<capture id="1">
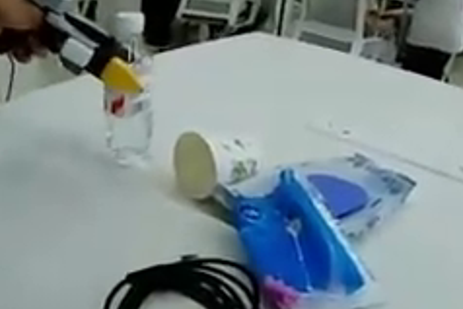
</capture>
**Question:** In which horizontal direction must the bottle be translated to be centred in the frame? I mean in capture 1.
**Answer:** Right

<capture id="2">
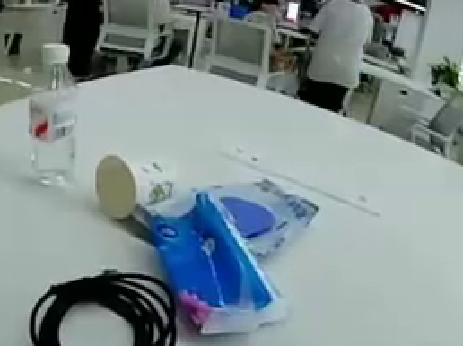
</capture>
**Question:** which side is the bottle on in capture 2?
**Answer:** Left

